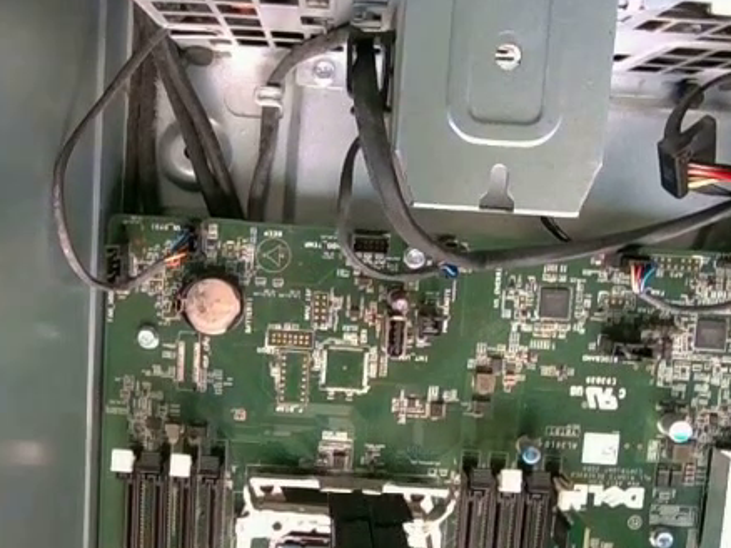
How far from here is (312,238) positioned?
0.775ft

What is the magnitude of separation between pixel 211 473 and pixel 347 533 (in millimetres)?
106

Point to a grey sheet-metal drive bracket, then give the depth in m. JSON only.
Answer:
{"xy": [503, 52], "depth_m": 0.151}

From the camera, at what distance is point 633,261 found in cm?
22.5

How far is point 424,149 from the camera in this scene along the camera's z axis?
6.03 inches

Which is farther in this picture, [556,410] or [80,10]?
[556,410]

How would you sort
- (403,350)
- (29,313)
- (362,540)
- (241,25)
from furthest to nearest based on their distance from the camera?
(403,350), (241,25), (29,313), (362,540)

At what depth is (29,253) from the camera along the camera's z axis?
0.585 ft

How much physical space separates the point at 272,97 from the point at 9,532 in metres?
0.163

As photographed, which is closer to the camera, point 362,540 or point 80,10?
point 362,540

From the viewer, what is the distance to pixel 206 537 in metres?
0.244

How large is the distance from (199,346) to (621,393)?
155 mm

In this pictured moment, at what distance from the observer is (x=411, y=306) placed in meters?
0.240

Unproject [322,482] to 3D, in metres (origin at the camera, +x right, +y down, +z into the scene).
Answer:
(-0.016, 0.076, 0.243)

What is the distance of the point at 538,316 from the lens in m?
0.243

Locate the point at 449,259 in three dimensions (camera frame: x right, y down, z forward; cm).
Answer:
(2.5, -0.4, 20.3)

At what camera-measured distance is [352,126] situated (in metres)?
0.247

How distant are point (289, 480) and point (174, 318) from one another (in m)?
0.073
